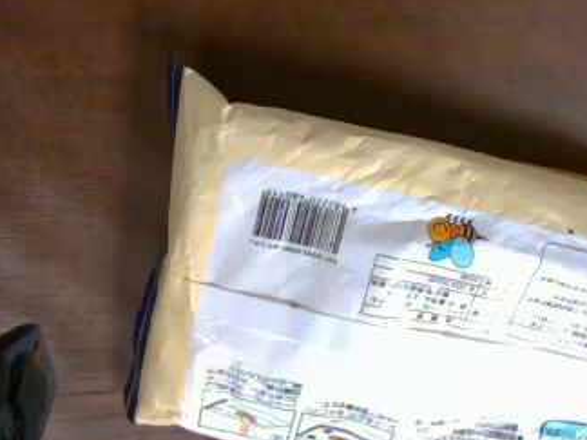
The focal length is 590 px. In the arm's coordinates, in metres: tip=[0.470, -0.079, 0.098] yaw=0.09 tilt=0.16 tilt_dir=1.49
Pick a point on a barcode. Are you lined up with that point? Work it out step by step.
Barcode: at (301, 220)
Where the gripper would land: (336, 193)
Error right in the picture ≈ -0.010 m
Error up in the picture ≈ -0.007 m
Picture right, in the arm's axes = (cos(yaw), sin(yaw)) = (cos(0.09), sin(0.09)) = (0.996, 0.090)
Picture up, in the arm's axes = (-sin(yaw), cos(yaw)) = (-0.090, 0.996)
Move = error right × picture right + error up × picture up = -0.010 × (0.996, 0.090) + (-0.007) × (-0.090, 0.996) = (-0.009, -0.008) m
Goal = tip + move = (0.470, -0.079) + (-0.009, -0.008) = (0.461, -0.087) m
Length of the move = √((-0.009)² + (-0.008)²) = 0.012 m
Lined up (within 0.02 m)? 0.012 < 0.02, so yes
